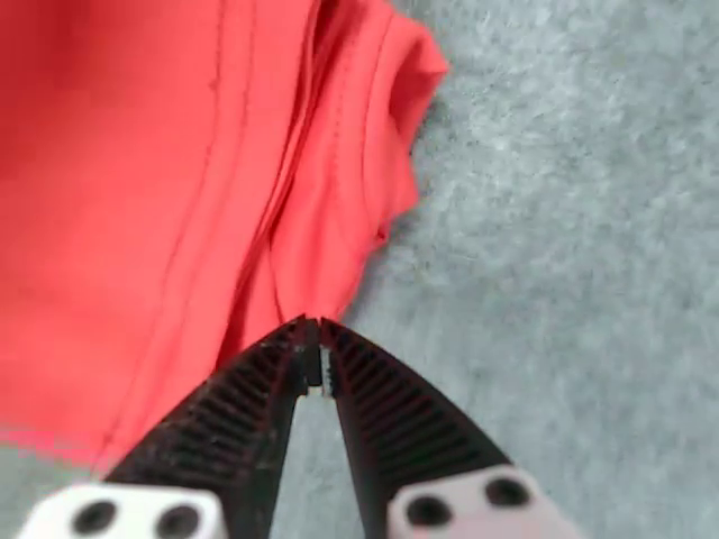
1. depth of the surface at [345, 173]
133 millimetres
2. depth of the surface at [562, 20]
142 millimetres
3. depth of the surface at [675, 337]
178 millimetres
